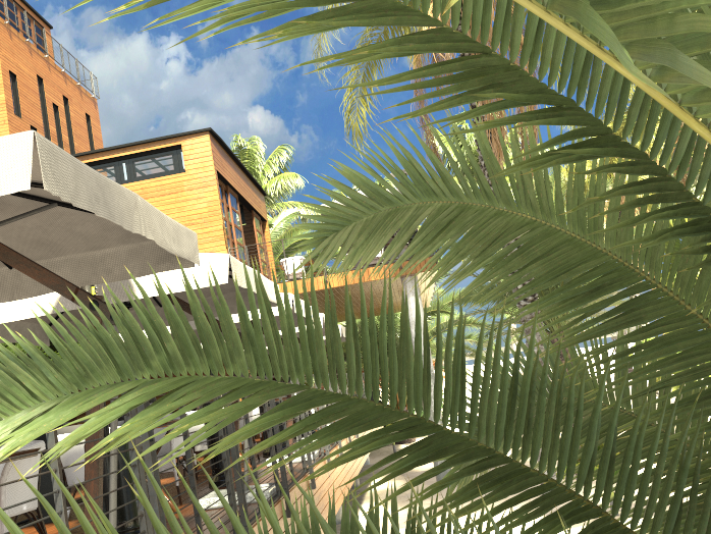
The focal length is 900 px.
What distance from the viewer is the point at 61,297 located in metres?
6.50

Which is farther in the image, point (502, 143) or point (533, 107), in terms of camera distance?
point (533, 107)

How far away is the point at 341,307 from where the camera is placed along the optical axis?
85.5ft

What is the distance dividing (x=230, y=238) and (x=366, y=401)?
67.3 feet

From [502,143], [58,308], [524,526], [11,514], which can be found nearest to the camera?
[524,526]

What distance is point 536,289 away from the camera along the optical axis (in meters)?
2.29

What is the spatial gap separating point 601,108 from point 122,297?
17.9ft

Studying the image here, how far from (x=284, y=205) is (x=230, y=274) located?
38.5m

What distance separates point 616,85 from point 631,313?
79cm

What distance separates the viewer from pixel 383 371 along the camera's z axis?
5.93ft

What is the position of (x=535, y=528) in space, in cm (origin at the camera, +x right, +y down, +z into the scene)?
(30, 43, 151)

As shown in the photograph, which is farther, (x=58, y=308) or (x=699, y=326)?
(x=58, y=308)

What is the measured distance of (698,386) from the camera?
1.97 m

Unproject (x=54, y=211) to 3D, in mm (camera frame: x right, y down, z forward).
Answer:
(-1698, -314, 5003)

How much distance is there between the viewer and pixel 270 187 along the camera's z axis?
44.2m

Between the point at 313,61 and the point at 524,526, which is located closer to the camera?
the point at 313,61

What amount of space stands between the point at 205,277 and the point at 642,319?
4669mm

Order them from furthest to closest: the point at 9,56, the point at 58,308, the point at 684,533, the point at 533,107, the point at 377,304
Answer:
the point at 9,56 → the point at 377,304 → the point at 533,107 → the point at 58,308 → the point at 684,533

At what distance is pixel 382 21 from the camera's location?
1.35 meters

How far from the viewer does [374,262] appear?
22.4 m

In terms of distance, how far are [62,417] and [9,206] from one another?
11.1 ft

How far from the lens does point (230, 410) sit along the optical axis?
1.66 metres

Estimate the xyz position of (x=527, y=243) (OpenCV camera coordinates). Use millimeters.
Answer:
(451, -63, 2425)
